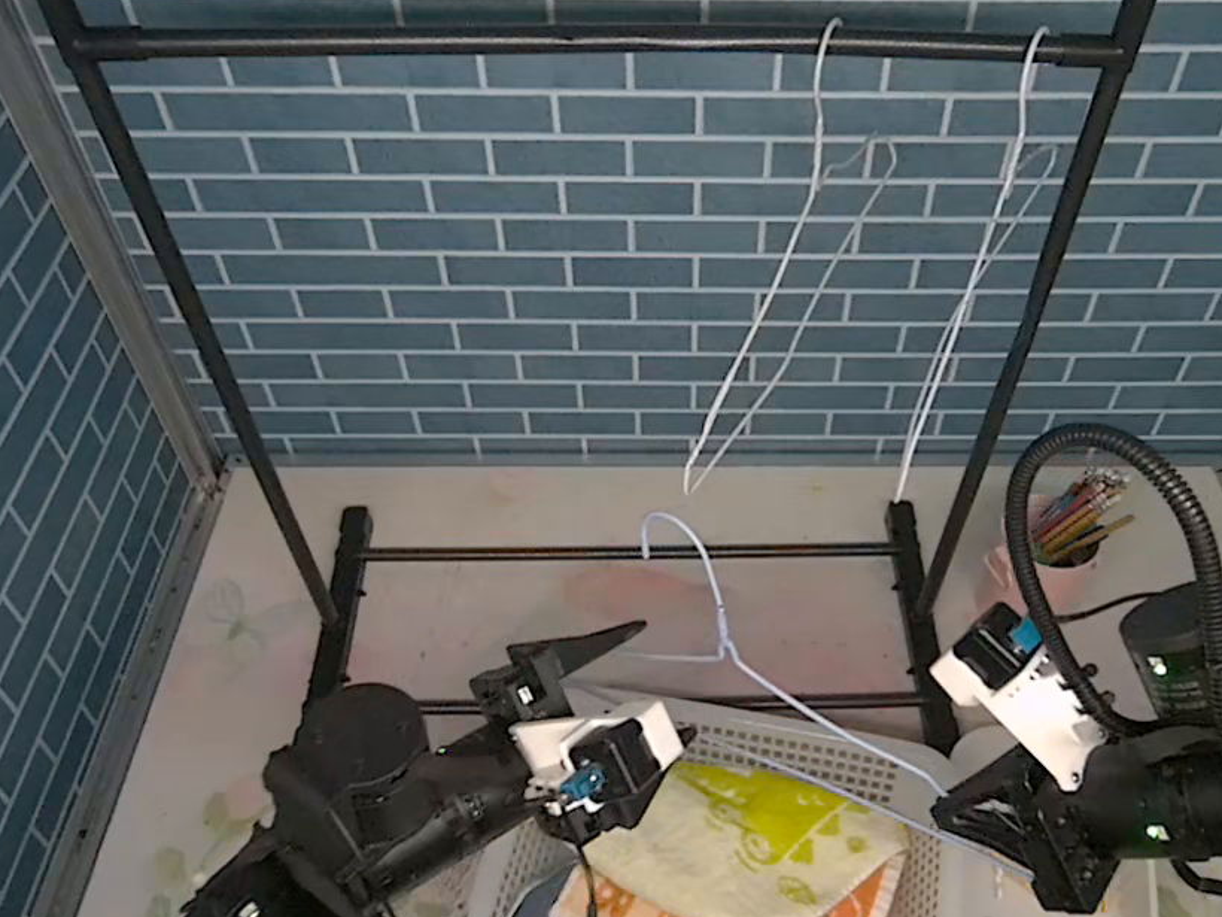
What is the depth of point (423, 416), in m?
1.23
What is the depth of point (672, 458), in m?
1.28
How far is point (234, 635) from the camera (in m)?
1.09
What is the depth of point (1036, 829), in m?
0.53
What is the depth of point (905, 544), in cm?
114.0
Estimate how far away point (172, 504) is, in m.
1.22
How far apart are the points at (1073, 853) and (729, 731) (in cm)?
40.1
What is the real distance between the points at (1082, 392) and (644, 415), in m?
0.48
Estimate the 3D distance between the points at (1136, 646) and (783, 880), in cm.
43.5
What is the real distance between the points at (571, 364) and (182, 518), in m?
0.48
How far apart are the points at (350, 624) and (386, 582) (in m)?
0.07
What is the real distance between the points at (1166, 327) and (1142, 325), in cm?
2.3
